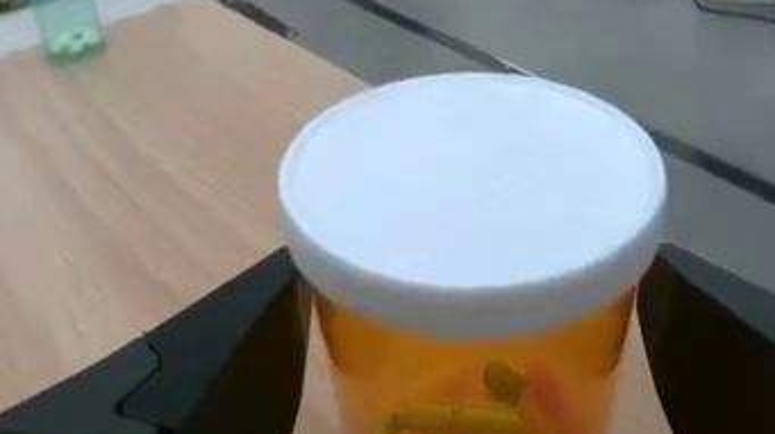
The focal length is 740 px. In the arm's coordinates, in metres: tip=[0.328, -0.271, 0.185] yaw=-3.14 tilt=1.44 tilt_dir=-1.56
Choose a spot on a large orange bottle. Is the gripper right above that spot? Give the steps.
Large orange bottle: at (473, 316)
Going straight down, the gripper lands at: (484, 284)
Gap right in the picture ~ -0.003 m
Gap up in the picture ~ -0.024 m
Picture right, in the arm's axes = (cos(yaw), sin(yaw)) = (cos(-3.14), sin(-3.14)) = (-1.000, -0.002)
Picture up, in the arm's axes = (-sin(yaw), cos(yaw)) = (0.002, -1.000)
Move = gap right * picture right + gap up * picture up = -0.003 * (-1.000, -0.002) + (-0.024) * (0.002, -1.000) = (0.003, 0.024) m
New position = tip + move = (0.328, -0.271) + (0.003, 0.024) = (0.331, -0.247) m
Length of the move = sqrt(0.003**2 + 0.024**2) = 0.024 m
Lined up (within 0.02 m)? 0.024 >= 0.02, so no
